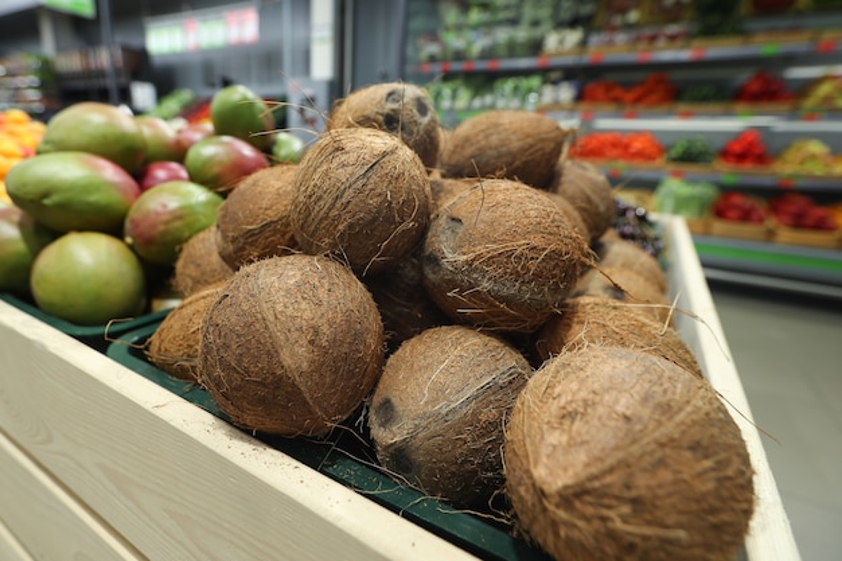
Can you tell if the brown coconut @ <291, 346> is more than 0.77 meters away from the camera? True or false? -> false
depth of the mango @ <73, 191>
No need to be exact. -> 0.51 meters from the camera.
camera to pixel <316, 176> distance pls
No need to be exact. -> 0.38 meters, roughly.
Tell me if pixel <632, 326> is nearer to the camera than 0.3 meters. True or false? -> false
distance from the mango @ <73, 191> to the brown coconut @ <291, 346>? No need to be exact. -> Somewhere around 0.33 meters.
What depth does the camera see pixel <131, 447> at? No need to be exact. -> Approximately 0.36 meters.
